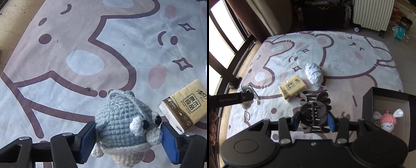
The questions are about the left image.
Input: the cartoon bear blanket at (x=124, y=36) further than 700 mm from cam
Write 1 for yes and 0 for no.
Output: 0
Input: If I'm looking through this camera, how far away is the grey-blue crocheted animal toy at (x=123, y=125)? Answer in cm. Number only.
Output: 13.4
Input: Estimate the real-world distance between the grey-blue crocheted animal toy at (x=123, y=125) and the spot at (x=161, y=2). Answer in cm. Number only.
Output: 35.7
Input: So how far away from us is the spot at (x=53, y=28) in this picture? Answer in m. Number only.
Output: 0.356
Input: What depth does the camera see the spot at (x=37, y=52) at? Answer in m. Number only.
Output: 0.332
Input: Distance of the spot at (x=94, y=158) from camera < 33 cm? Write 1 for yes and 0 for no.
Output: 1
